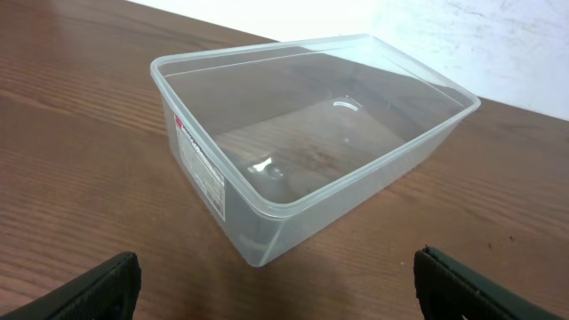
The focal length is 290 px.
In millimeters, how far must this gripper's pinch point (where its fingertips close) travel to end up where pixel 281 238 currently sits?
111

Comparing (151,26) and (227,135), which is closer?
(227,135)

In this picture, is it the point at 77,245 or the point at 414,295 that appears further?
the point at 414,295

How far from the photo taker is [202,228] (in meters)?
0.254

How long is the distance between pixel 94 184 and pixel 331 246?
225 mm

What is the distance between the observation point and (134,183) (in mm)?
272

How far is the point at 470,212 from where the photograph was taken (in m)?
0.342

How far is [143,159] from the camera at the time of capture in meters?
0.295

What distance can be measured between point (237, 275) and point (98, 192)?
0.147 metres

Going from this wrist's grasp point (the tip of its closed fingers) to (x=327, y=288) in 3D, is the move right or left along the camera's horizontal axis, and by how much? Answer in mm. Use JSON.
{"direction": "right", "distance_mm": 35}

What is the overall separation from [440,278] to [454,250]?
0.849ft

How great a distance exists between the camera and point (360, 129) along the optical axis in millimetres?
417

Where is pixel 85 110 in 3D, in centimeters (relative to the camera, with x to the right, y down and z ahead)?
(-22.9, -5.7, 32.7)

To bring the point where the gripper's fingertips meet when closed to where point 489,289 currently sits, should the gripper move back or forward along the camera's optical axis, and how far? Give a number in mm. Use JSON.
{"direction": "back", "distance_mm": 30}

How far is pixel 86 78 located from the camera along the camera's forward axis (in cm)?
36.9

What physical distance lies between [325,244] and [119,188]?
0.651 ft

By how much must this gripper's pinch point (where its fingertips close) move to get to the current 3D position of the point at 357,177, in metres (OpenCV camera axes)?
(0.051, -0.022, 0.106)

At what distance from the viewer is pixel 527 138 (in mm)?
511

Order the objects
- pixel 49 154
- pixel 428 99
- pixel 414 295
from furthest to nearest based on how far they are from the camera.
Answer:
pixel 428 99 > pixel 49 154 > pixel 414 295

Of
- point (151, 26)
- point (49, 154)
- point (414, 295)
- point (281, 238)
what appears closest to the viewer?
point (281, 238)

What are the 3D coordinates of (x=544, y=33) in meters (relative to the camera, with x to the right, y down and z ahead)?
(0.461, -0.228, 0.511)

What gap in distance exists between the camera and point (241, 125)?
36.5 cm

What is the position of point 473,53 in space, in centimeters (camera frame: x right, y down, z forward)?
(35.8, -20.5, 54.8)

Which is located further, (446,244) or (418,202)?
(418,202)

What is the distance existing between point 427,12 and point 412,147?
393mm

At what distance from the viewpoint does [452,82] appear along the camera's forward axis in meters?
0.340

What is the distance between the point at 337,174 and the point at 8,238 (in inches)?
11.77
